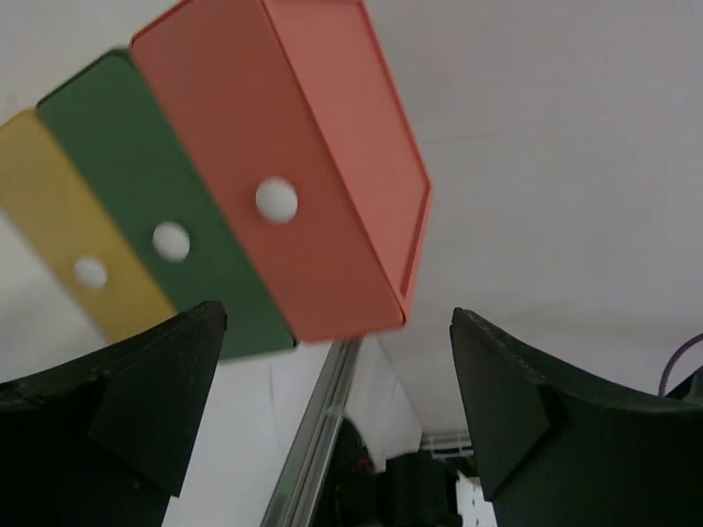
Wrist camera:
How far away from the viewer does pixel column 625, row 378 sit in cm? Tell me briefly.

68.2cm.

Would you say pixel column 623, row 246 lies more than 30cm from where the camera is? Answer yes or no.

yes

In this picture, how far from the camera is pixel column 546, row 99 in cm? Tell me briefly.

51.9cm, roughly.

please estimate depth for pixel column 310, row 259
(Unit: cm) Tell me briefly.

23.4cm or so.

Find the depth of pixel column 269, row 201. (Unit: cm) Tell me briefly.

21.4cm.

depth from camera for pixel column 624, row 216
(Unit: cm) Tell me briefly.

56.0cm from the camera.

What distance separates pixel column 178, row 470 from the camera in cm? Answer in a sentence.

It's roughly 11.6cm from the lens.

